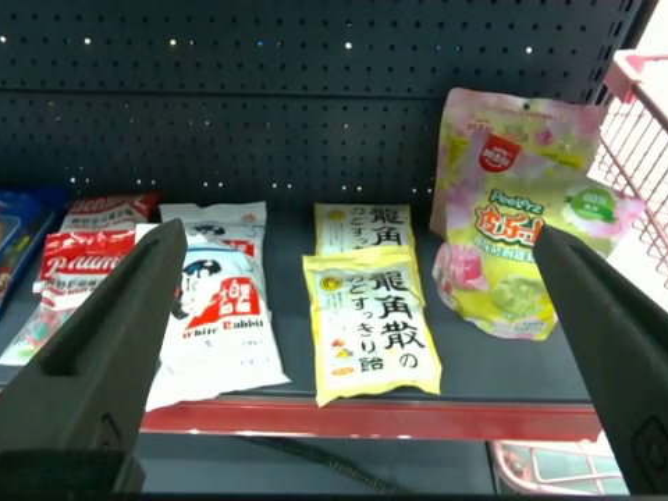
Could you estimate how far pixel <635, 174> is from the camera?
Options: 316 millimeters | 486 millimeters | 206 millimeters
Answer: 486 millimeters
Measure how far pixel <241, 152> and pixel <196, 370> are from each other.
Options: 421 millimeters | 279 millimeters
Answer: 279 millimeters
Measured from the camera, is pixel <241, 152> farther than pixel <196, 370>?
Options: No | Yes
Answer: Yes
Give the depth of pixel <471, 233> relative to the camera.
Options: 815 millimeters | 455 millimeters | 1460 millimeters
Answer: 455 millimeters
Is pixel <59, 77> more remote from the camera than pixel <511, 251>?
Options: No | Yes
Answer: Yes
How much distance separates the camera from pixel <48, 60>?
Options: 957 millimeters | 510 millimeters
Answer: 510 millimeters
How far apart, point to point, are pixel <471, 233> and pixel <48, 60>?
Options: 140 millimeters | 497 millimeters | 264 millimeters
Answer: 497 millimeters
